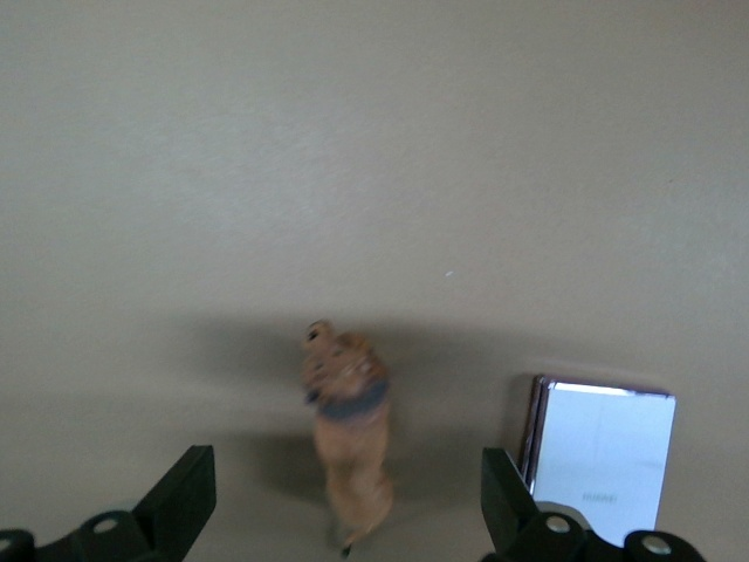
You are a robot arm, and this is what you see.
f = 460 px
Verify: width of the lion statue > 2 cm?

Yes.

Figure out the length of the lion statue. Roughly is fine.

Approximately 9 cm.

